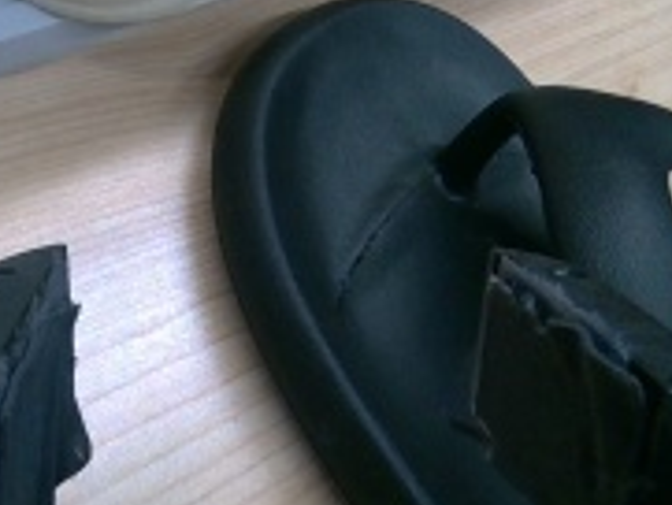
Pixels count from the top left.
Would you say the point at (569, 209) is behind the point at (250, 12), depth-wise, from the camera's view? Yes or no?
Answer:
No.
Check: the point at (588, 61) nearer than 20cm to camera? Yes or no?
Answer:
No.
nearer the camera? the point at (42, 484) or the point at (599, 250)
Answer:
point at (42, 484)
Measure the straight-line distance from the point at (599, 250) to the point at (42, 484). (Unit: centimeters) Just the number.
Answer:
11.7
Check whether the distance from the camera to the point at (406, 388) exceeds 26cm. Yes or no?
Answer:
No.
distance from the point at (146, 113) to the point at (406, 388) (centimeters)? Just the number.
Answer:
9.4
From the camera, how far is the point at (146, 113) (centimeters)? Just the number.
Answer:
20.2
